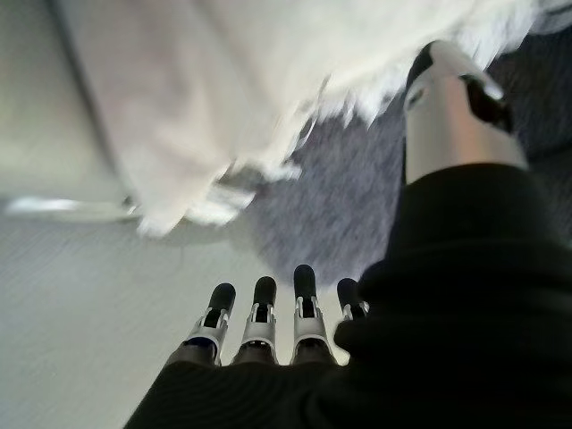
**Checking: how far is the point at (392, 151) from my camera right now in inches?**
10.0

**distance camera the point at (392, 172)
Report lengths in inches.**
10.2

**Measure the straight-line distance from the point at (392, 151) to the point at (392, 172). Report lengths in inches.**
0.8

